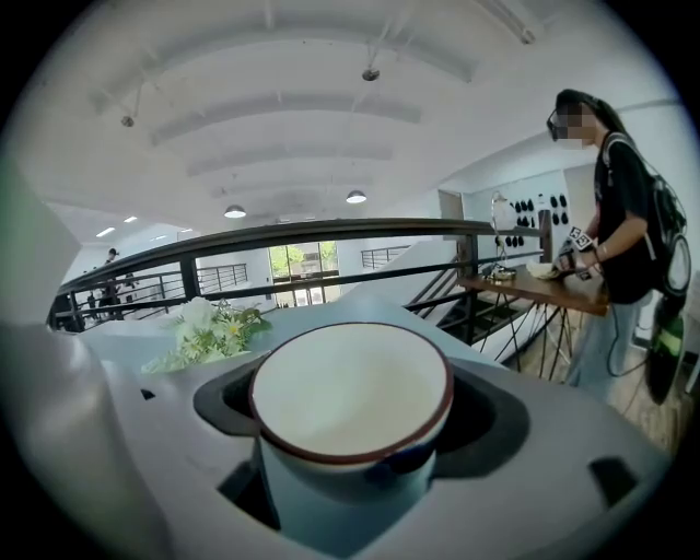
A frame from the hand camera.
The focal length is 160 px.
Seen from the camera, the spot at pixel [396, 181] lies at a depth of 398 cm.
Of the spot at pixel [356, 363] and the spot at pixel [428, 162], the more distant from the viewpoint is the spot at pixel [428, 162].
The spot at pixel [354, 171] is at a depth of 425 cm.
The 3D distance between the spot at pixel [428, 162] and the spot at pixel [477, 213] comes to 208 cm.
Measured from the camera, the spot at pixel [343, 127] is 277 cm away.
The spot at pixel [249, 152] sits 295 cm from the camera.
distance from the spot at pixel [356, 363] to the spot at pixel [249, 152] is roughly 475 cm
